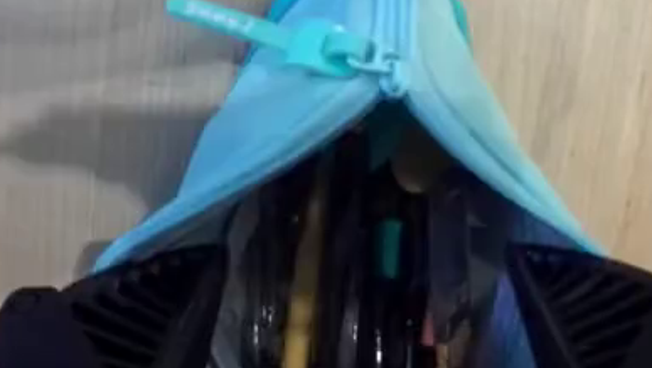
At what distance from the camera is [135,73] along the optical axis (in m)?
0.24

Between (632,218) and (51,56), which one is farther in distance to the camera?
(632,218)

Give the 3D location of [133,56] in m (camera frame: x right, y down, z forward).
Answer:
(-0.073, -0.048, 0.242)

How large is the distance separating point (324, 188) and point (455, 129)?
53 millimetres

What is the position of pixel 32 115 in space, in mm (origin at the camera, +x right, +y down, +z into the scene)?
(-109, -25, 238)

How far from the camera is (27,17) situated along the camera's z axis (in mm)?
233

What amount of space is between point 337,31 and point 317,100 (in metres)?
0.02

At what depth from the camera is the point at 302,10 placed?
227mm

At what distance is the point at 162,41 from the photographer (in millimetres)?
243

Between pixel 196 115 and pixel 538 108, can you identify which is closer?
pixel 196 115

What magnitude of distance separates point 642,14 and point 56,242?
0.27 meters

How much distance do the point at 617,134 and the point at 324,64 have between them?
0.16 m

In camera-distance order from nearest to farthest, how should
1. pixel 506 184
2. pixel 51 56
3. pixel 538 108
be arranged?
pixel 506 184 < pixel 51 56 < pixel 538 108

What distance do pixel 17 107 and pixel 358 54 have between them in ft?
0.43

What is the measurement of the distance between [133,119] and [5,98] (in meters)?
0.04

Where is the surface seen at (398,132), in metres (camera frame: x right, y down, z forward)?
(0.026, -0.018, 0.222)

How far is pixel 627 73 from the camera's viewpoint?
0.28 m

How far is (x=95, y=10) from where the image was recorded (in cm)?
23.7

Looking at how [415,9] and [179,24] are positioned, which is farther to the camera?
[179,24]

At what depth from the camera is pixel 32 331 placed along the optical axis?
0.13m

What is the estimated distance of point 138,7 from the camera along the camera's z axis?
0.787ft

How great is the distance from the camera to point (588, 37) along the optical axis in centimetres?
27.7

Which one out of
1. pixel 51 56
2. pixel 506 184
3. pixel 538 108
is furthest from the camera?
pixel 538 108
